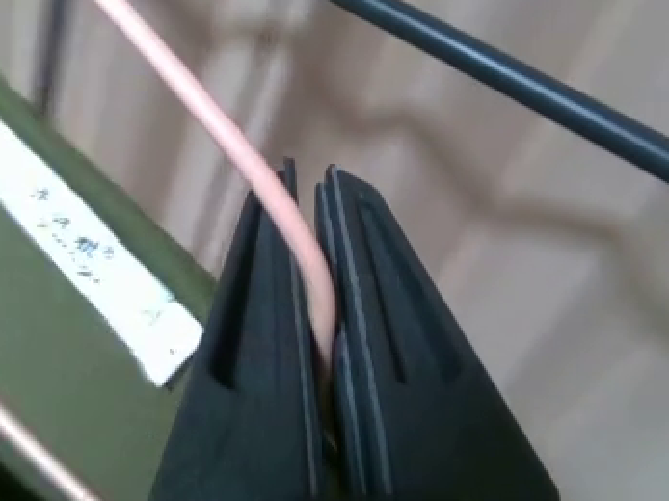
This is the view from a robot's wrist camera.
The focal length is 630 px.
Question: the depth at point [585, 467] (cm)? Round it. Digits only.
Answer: 72

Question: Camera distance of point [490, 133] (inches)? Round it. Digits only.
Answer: 23

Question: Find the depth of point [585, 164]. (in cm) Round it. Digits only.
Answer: 57

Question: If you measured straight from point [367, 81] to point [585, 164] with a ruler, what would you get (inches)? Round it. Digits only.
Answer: 8

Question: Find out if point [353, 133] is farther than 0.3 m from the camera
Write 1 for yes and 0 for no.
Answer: 1

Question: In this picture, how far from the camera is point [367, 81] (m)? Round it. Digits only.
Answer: 0.60

